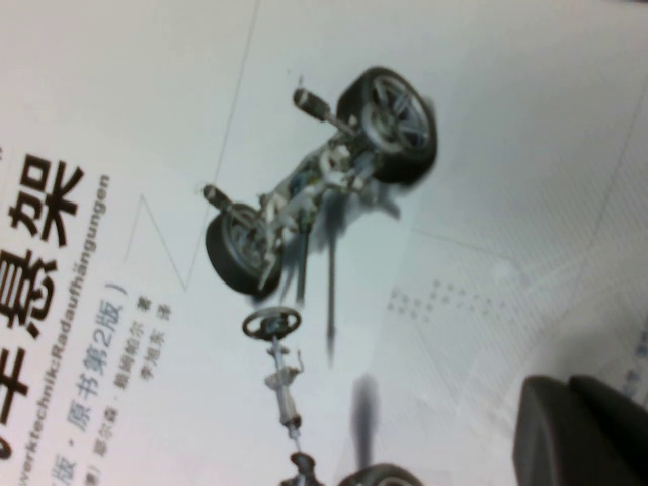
(1) What is the distance between the spot at 143,250 and the spot at 242,138, measured point to point?
[A] 8cm
[B] 2cm
[C] 4cm
[D] 14cm
Solution: C
(2) How far does the spot at 53,201 lie from the point of view of this shot?
[A] 17cm
[B] 29cm
[C] 51cm
Solution: A
(3) Give the depth of the spot at 81,198 relative to the camera.
[A] 8cm
[B] 16cm
Solution: B
(4) Which lies at the greater depth: the spot at 143,250 or the spot at 402,36?
[A] the spot at 143,250
[B] the spot at 402,36
Solution: A
(5) I wonder if the spot at 242,138 is further away from the camera than the spot at 559,111.
[A] No
[B] Yes
Solution: B
(6) what depth is the spot at 109,206 at
[A] 5cm
[B] 11cm
[C] 16cm
[D] 7cm
Solution: C
(7) What's the straight distance from the spot at 559,111 over to the spot at 53,201?
[A] 13cm
[B] 37cm
[C] 18cm
[D] 26cm
Solution: A
